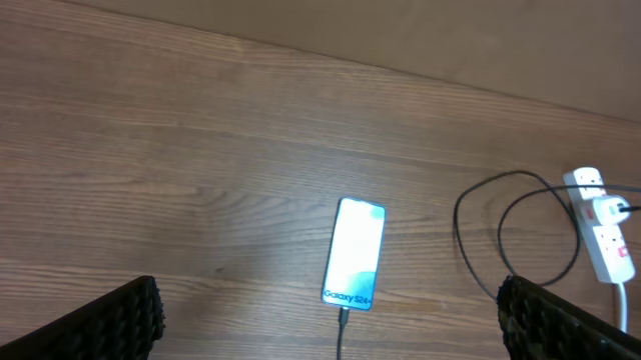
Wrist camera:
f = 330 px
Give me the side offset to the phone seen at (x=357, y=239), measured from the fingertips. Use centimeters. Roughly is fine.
5 cm right
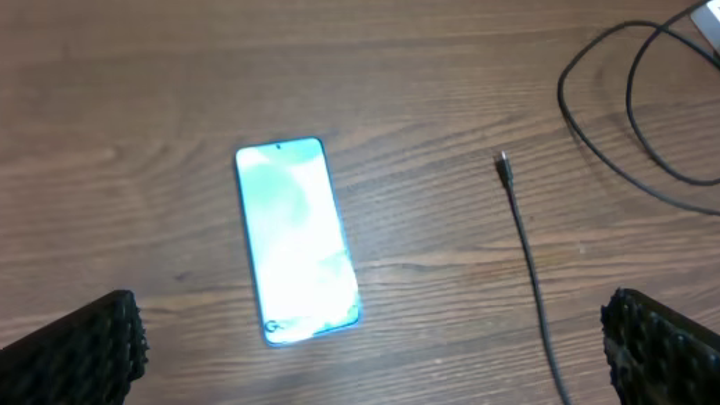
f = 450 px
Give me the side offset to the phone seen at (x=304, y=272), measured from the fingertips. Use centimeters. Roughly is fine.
4 cm left
